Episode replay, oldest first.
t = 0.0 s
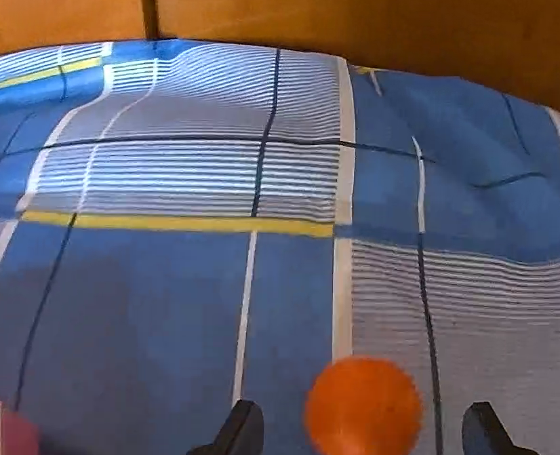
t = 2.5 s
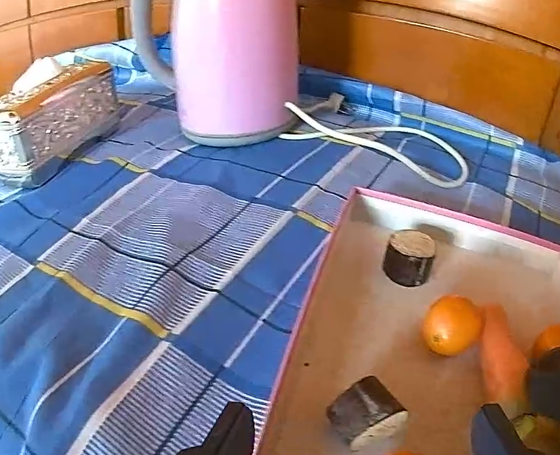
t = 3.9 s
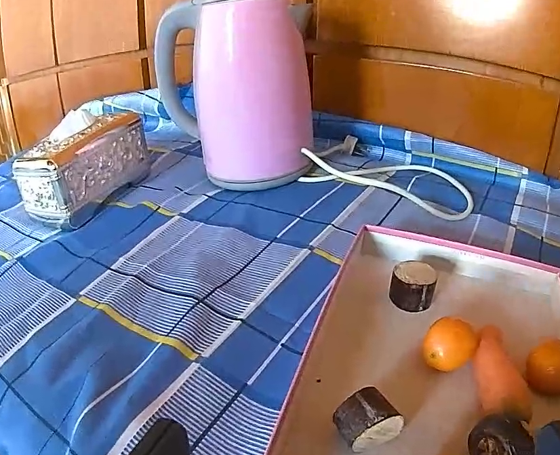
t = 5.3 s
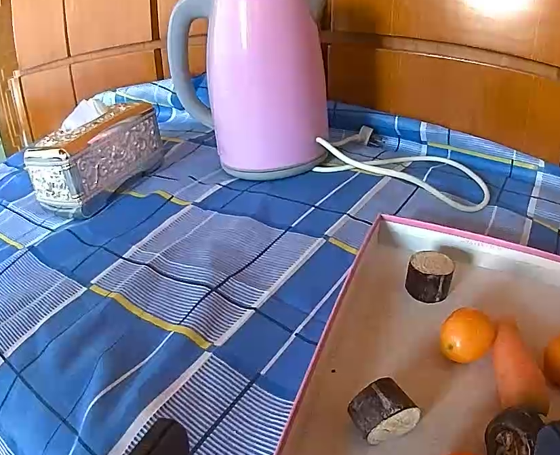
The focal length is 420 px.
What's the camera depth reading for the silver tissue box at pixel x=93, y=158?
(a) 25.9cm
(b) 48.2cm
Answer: b
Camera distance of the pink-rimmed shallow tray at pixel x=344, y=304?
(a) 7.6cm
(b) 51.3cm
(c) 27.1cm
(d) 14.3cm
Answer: c
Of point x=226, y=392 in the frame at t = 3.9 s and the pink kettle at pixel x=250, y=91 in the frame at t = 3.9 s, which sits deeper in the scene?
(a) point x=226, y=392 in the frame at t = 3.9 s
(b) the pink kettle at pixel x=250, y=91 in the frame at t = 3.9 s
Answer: b
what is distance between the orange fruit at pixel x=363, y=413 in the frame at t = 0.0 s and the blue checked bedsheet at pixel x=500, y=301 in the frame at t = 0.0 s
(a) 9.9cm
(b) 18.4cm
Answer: a
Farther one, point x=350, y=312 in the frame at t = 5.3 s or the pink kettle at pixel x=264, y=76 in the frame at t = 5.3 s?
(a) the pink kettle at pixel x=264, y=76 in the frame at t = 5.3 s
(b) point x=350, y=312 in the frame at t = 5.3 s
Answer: a
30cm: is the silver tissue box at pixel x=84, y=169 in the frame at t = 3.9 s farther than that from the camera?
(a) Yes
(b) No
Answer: a
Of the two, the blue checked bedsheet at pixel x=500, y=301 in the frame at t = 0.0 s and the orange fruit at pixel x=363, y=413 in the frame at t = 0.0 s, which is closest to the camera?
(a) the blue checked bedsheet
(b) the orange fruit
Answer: b
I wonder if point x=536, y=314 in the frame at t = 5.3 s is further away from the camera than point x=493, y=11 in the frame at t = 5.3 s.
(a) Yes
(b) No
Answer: b
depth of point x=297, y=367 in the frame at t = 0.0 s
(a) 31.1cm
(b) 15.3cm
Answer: b
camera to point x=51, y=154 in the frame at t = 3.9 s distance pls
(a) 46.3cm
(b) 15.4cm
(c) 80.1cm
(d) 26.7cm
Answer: a
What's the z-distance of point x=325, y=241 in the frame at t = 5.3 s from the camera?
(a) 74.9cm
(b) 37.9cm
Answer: b
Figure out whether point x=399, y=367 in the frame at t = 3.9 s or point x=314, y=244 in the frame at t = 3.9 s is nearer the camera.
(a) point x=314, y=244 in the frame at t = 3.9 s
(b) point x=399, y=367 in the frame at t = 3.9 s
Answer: b
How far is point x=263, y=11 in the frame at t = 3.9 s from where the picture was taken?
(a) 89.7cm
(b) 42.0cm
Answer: b
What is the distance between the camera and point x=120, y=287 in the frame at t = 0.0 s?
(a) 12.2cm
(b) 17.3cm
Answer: b
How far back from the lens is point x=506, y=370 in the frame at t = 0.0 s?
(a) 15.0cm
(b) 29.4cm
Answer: a
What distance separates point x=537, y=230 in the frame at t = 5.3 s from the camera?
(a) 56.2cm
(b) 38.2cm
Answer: b
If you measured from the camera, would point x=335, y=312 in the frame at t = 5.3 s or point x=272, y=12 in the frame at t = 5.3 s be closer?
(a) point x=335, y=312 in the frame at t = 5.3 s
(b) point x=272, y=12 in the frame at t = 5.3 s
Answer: a
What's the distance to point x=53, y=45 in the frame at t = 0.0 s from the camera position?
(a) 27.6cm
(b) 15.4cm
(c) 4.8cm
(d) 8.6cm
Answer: a
